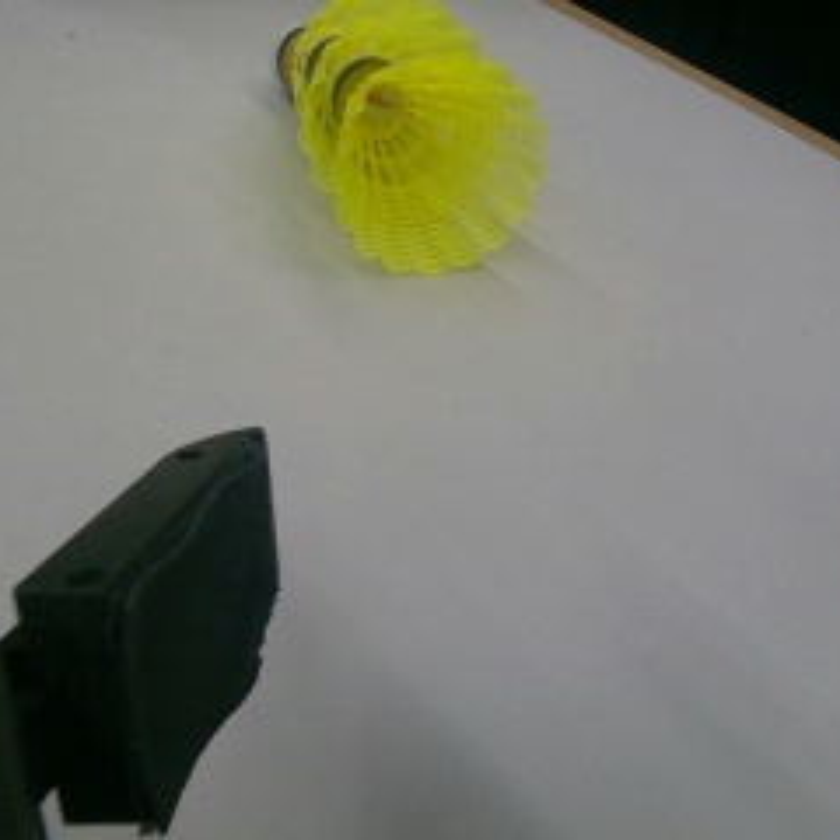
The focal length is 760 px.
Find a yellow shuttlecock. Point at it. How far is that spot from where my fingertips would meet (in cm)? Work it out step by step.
Where the fingertips would meet: pixel (566, 464), depth ~ 11.2 cm
Yellow shuttlecock: pixel (421, 131), depth ~ 23.9 cm
Forward = object depth - fingertip depth = 23.9 - 11.2 = 12.7 cm
Right of the fingertips ~ -3.5 cm
Down from the fingertips ~ -9.7 cm
Straight-line distance = sqrt(forward**2 + right**2 + down**2) = sqrt(12.7**2 + (-3.5)**2 + (-9.7)**2) = 16.4 cm
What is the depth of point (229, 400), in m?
0.17
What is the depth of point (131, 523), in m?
0.07
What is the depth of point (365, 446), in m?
0.17
